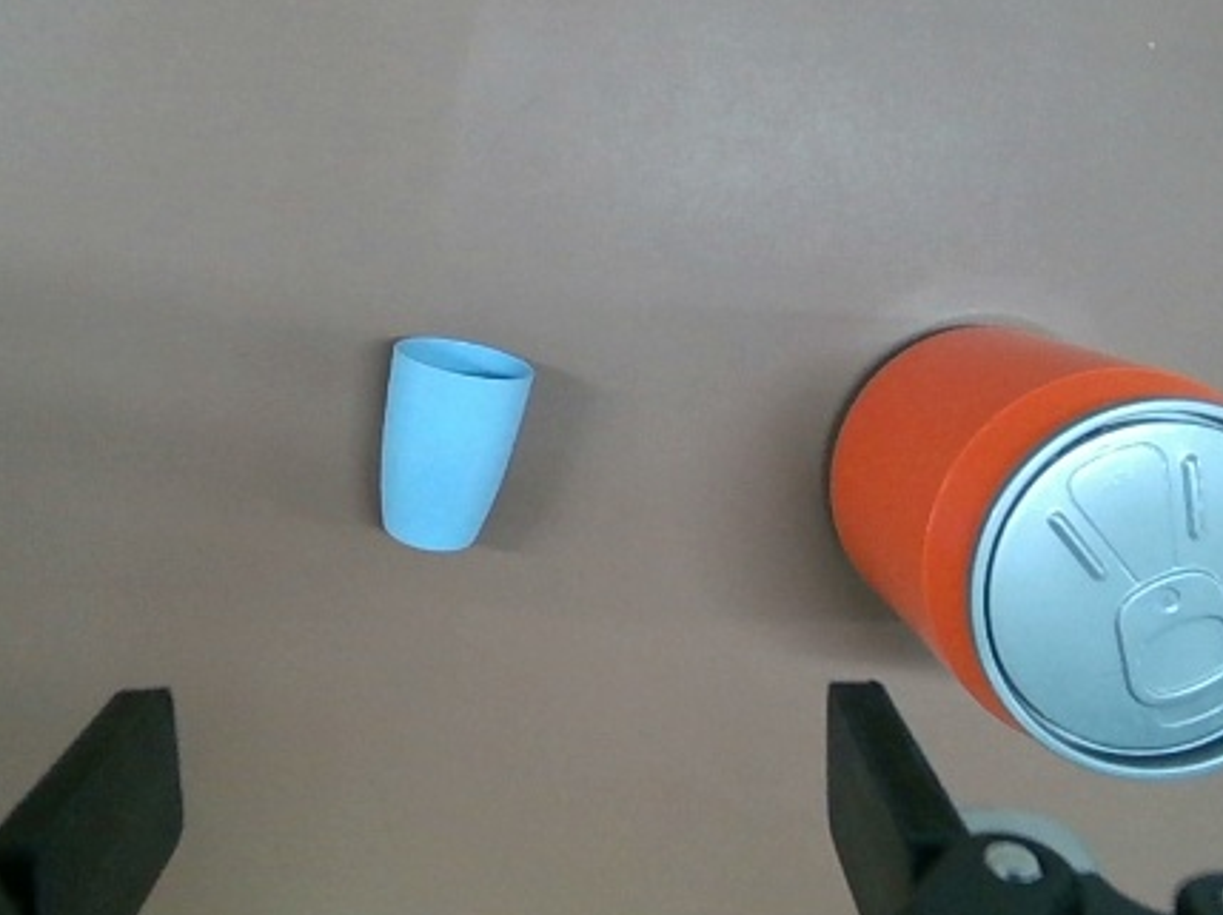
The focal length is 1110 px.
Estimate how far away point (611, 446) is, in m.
0.65
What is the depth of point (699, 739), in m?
0.67
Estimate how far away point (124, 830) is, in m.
0.13
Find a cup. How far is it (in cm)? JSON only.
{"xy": [460, 394], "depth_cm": 57.9}
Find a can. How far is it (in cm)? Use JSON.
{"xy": [1113, 551], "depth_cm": 46.4}
